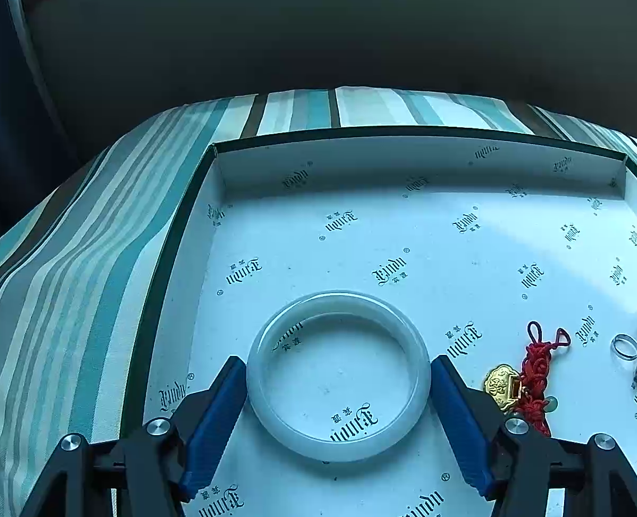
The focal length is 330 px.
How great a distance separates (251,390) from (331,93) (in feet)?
1.12

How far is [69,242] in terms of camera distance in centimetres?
21.9

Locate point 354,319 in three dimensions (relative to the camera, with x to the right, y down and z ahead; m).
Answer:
(0.016, 0.026, 0.138)

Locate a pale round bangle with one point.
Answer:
(339,376)

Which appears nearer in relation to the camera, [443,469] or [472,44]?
[443,469]

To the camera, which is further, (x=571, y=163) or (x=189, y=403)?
(x=571, y=163)

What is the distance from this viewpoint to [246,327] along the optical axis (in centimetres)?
14.0

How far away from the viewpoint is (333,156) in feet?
0.63

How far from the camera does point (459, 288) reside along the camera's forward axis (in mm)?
145

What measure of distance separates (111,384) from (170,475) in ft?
0.30

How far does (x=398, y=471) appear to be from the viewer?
9.5 centimetres

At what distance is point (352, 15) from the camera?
457 millimetres

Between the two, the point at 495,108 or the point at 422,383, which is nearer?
the point at 422,383

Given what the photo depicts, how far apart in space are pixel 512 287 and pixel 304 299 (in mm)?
103

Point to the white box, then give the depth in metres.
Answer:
(418, 177), 0.200 metres

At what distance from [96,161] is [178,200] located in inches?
8.73

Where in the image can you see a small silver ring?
(626,347)

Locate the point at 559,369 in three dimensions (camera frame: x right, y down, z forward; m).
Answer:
(0.108, 0.049, 0.110)

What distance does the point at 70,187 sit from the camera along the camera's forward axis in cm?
30.9

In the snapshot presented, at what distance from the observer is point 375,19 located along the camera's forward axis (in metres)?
0.46
